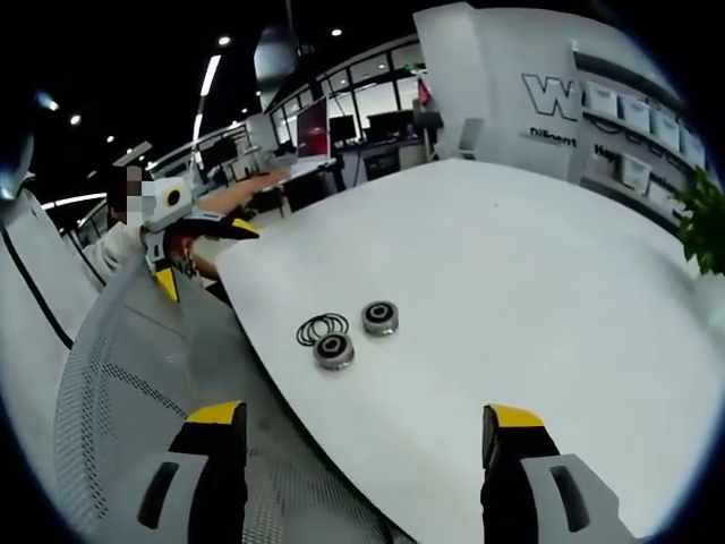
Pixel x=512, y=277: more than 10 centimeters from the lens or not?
Yep.
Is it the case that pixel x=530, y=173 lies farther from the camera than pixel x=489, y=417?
Yep.
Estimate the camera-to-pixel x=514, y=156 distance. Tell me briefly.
The depth is 142.9 centimeters.
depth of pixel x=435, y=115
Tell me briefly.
The camera is 180.1 centimeters from pixel x=435, y=115.
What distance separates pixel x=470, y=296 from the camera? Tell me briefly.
Somewhere near 27.8 centimeters.
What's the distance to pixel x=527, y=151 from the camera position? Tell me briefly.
Approximately 132.4 centimeters.
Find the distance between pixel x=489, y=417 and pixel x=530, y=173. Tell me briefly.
Roughly 89.5 centimeters.
